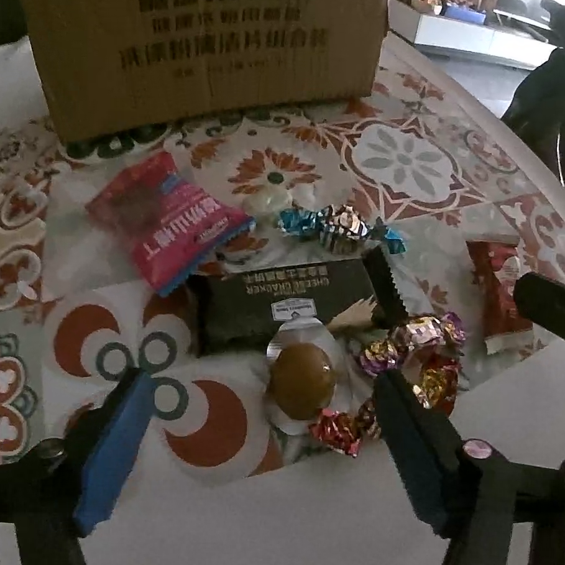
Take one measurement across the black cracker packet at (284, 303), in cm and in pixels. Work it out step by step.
Real size ≈ 8.7 cm
Opposite edges: (197, 317), (396, 286)
Size in the image = √((396 − 197)² + (317 − 286)²) = 201 px
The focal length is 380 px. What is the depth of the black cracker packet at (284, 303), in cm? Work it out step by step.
Depth = focal length × real size ÷ size in the image = 380 × 8.7 ÷ 201 = 16.4 cm
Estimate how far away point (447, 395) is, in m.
0.14
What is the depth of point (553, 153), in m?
0.31
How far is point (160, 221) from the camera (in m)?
0.17
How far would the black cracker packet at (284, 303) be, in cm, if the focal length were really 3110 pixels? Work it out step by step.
Depth = focal length × real size ÷ size in the image = 3110 × 8.7 ÷ 201 = 134.6 cm
